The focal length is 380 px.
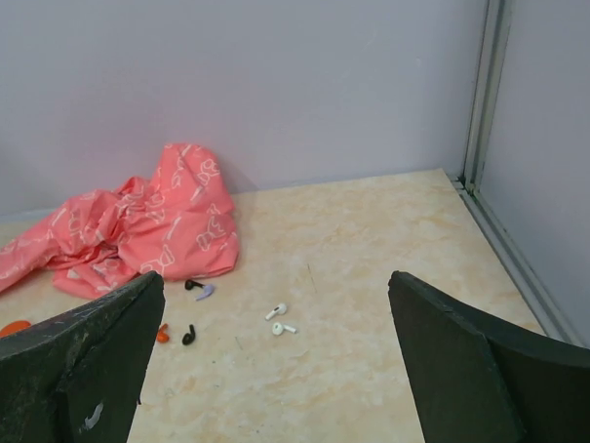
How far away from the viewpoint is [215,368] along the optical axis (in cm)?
47.0

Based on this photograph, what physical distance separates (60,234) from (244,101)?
1.313ft

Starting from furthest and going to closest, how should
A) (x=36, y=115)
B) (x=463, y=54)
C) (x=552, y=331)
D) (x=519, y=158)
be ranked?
1. (x=36, y=115)
2. (x=463, y=54)
3. (x=519, y=158)
4. (x=552, y=331)

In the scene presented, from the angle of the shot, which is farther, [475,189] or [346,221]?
[475,189]

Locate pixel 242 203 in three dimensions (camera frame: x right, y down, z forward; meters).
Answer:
(-0.105, -0.036, 0.762)

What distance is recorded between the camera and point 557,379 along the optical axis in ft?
0.198

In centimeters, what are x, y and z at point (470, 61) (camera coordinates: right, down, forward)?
(29.8, -27.0, 65.2)

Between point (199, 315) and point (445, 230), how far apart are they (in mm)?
403

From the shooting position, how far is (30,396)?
6.8 centimetres

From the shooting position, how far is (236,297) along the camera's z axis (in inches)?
22.12

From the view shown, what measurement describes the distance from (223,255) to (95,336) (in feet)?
1.681

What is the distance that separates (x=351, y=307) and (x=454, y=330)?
0.434 metres

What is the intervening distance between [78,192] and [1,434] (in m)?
0.867

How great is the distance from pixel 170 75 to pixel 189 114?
0.245 ft

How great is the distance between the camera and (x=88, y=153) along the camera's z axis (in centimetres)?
75.8

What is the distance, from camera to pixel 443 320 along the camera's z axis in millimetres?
102

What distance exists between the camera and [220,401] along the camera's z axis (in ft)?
1.426

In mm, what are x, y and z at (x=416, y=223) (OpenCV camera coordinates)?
(203, 4, 639)

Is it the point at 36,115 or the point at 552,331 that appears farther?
the point at 36,115

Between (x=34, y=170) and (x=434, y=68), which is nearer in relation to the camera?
(x=434, y=68)

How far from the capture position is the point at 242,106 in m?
0.701

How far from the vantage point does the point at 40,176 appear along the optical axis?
0.790 m

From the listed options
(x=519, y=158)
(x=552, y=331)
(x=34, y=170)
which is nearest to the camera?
(x=552, y=331)
